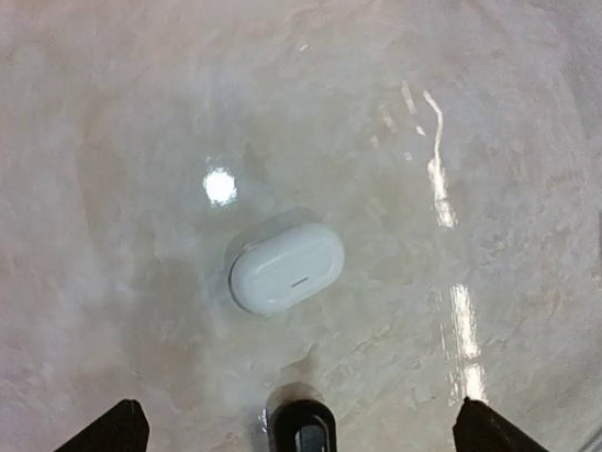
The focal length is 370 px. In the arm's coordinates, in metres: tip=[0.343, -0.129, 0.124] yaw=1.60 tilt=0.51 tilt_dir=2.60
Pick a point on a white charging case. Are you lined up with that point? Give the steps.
White charging case: at (293, 264)
Going straight down, the gripper lands at: (237, 320)
Error right in the image: about 0.031 m
Error up in the image: about 0.035 m
Image right, in the arm's axes = (cos(yaw), sin(yaw)) = (cos(1.60), sin(1.60)) = (-0.029, 1.000)
Image up, in the arm's axes = (-sin(yaw), cos(yaw)) = (-1.000, -0.029)
Move = error right * image right + error up * image up = 0.031 * (-0.029, 1.000) + 0.035 * (-1.000, -0.029) = (-0.036, 0.030) m
Goal = tip + move = (0.343, -0.129) + (-0.036, 0.030) = (0.307, -0.099) m
Distance to move = sqrt((-0.036)^2 + 0.030^2) = 0.047 m
Lined up (within 0.02 m)? 0.047 >= 0.02, so no
